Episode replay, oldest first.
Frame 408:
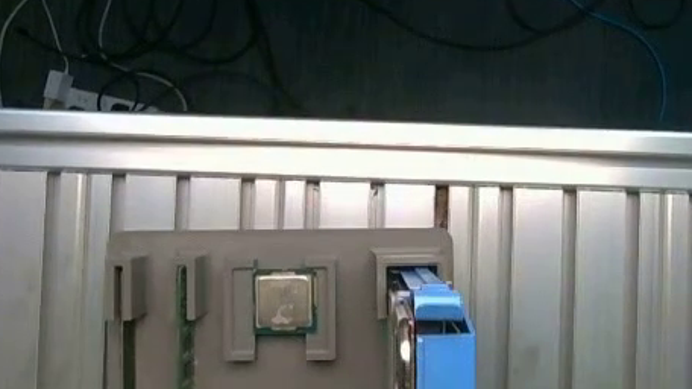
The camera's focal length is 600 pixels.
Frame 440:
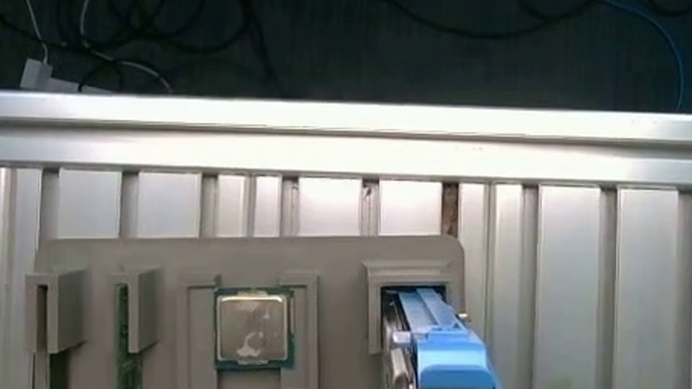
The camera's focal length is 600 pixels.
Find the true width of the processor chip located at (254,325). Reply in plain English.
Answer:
roughly 3.5 centimeters
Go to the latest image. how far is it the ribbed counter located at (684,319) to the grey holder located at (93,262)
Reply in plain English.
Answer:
Around 29.3 centimeters, point to point.
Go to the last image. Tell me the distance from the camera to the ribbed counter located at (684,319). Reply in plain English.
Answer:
Maybe 30.0 centimeters.
